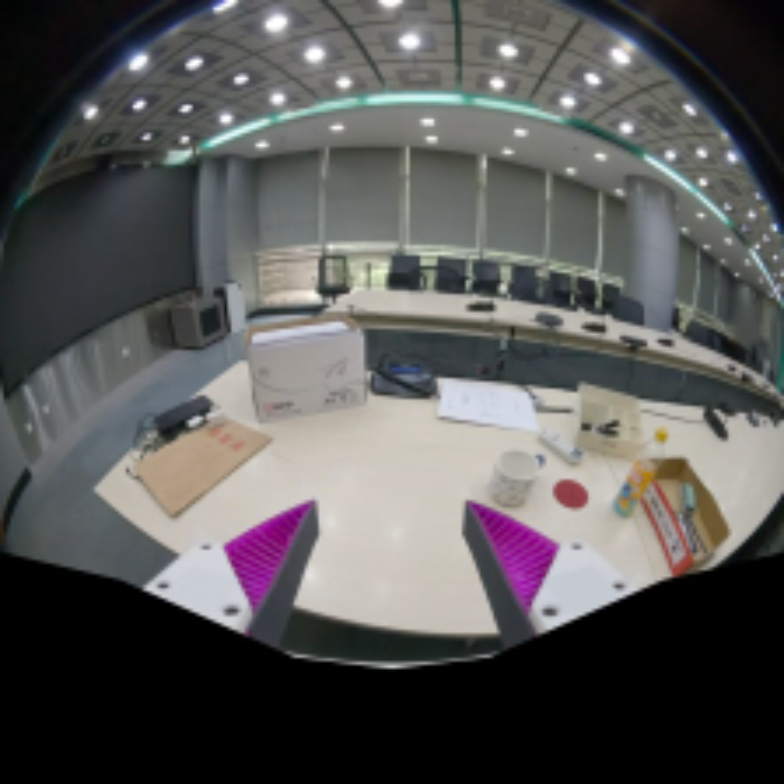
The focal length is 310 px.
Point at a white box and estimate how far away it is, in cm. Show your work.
Location: (306, 365)
Endpoints: (250, 376), (361, 362)
Size in the image = sqrt((361 - 250)**2 + (376 - 362)**2) = 112 px
Physical size ~ 30.2 cm
Depth = focal length * physical size / size in the image = 310 * 30.2 / 112 = 83.6 cm
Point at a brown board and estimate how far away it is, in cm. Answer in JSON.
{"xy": [197, 460], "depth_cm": 63.0}
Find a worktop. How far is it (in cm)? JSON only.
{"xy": [386, 474], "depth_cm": 64.4}
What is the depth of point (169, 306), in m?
3.269
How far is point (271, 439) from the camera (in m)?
0.731
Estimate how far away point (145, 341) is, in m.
2.906
